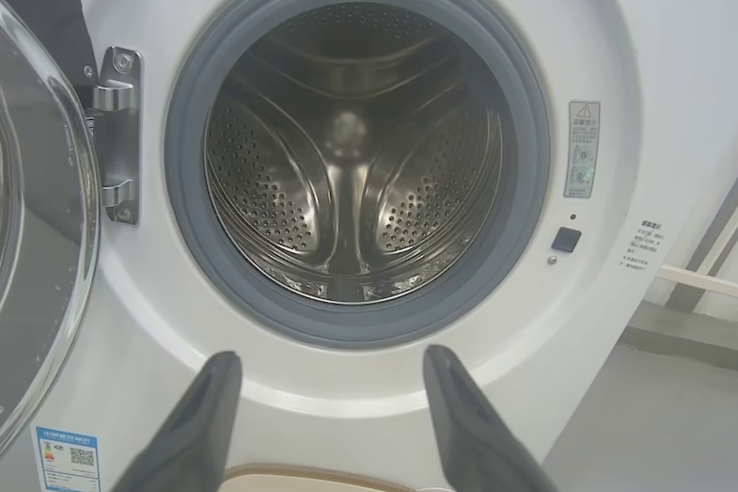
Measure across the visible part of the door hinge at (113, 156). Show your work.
Actual span ≈ 13.8 cm
Endpoints: (113, 220), (114, 46)
Span in the image = √((114 − 113)² + (220 − 46)²) = 174 px
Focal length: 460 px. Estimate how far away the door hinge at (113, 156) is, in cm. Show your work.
Depth = focal length × actual span / span in the image = 460 × 13.8 / 174 = 36.5 cm
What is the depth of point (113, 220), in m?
0.40
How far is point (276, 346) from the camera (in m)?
0.47
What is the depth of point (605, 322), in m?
0.44
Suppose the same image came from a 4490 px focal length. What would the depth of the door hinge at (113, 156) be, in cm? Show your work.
Depth = focal length × actual span / span in the image = 4490 × 13.8 / 174 = 356.1 cm
